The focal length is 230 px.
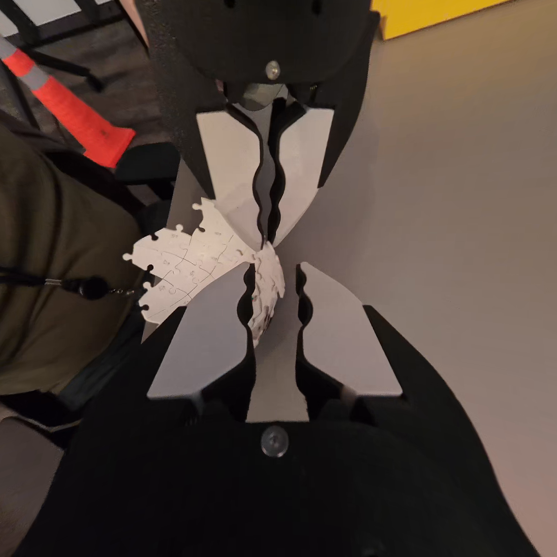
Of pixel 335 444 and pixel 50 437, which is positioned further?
pixel 50 437

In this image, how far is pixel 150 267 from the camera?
20.6cm

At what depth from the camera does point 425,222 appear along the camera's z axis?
7.94 inches

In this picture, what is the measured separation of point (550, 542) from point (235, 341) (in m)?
0.22

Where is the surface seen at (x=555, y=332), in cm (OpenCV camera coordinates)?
(18.7, 3.7, 15.8)

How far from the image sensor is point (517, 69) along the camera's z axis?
0.22m

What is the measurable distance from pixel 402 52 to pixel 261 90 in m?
0.27

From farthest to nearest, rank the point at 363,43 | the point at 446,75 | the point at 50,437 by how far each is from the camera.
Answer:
the point at 50,437, the point at 446,75, the point at 363,43

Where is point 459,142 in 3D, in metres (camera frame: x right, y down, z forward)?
(0.167, -0.126, 0.215)

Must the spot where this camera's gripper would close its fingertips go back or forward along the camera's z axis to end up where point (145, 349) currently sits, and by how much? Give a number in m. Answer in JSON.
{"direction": "back", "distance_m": 0.069}

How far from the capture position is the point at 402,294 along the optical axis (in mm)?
189

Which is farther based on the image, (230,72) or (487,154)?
(487,154)

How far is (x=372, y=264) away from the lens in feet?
0.66

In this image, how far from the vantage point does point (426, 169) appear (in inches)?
8.50

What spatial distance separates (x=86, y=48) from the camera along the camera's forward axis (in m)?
2.04

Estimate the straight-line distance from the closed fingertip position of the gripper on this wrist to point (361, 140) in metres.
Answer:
0.19

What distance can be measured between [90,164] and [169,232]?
473mm

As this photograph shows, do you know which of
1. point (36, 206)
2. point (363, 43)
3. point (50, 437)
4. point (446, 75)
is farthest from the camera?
point (50, 437)

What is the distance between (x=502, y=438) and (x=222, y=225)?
246mm

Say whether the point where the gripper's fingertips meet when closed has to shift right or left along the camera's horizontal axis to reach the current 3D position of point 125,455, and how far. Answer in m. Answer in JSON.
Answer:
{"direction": "left", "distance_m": 0.032}

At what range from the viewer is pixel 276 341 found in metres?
0.20

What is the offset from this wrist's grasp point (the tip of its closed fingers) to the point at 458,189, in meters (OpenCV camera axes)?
(0.158, -0.071, 0.058)

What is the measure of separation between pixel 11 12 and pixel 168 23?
6.618 feet

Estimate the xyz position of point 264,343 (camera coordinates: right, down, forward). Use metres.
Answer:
(-0.012, 0.057, 0.205)

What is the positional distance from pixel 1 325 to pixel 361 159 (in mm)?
435

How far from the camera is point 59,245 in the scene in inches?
11.74
